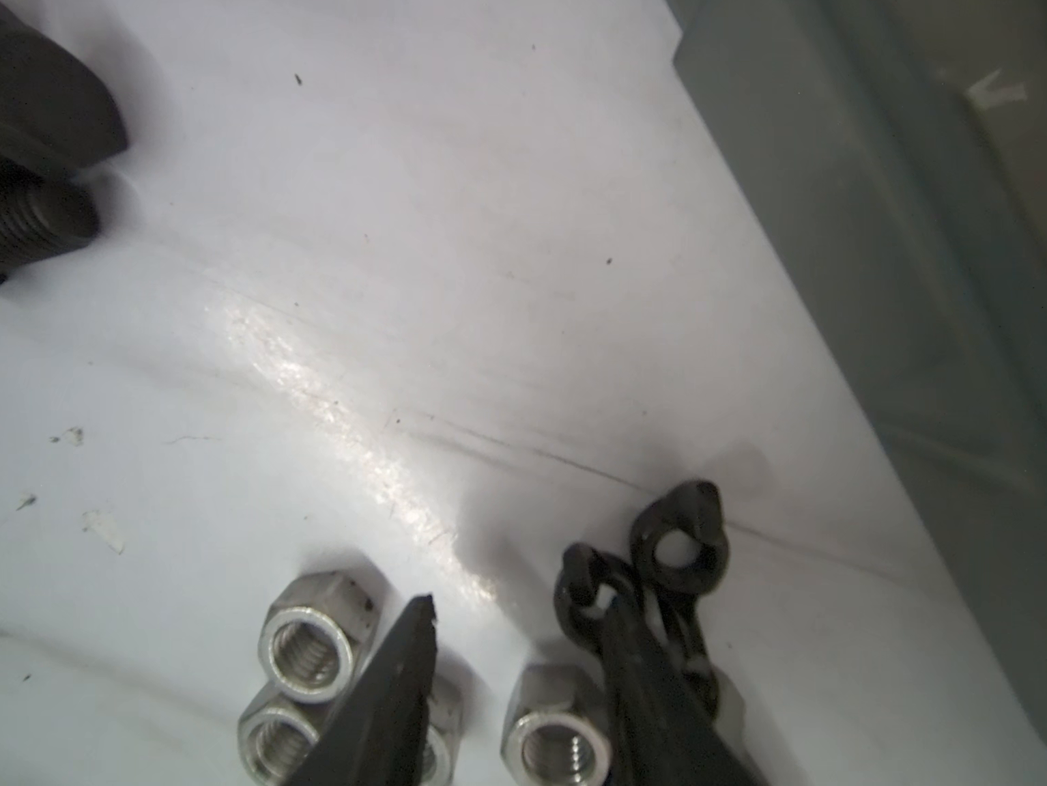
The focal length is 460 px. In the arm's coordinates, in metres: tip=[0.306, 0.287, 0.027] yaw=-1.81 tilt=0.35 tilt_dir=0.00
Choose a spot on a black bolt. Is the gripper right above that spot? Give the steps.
Black bolt: pixel (6, 227)
Going straight down, the gripper lands at: (527, 591)
Offset right in the image ~ -0.108 m
Offset up in the image ~ 0.077 m
Image right, in the arm's axes = (cos(yaw), sin(yaw)) = (cos(-1.81), sin(-1.81)) = (-0.237, -0.972)
Image up, in the arm's axes = (-sin(yaw), cos(yaw)) = (0.972, -0.237)
Move = offset right * image right + offset up * image up = -0.108 * (-0.237, -0.972) + 0.077 * (0.972, -0.237) = (0.100, 0.087) m
Target = tip + move = (0.306, 0.287) + (0.100, 0.087) = (0.406, 0.374) m
Length of the move = sqrt(0.100**2 + 0.087**2) = 0.133 m
Lined up (within 0.02 m)? 0.133 >= 0.02, so no
